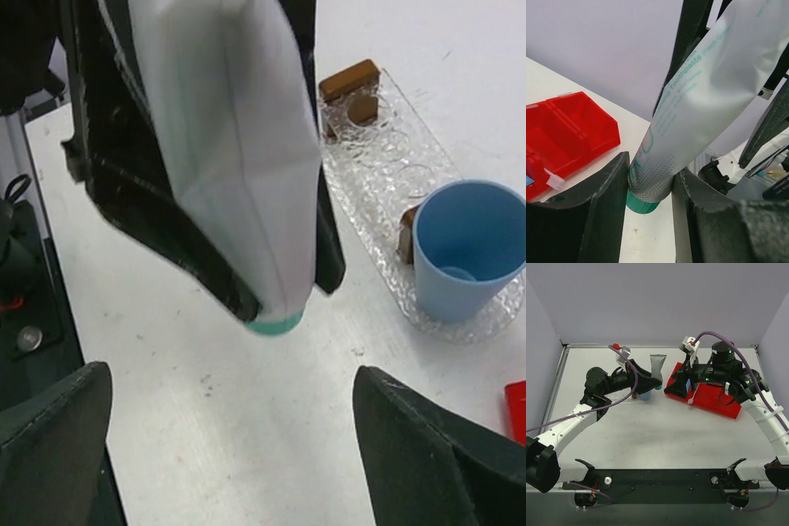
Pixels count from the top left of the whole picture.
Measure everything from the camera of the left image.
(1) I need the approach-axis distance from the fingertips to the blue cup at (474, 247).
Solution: Roughly 10.4 in
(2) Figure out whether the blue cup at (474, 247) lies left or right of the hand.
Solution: Right
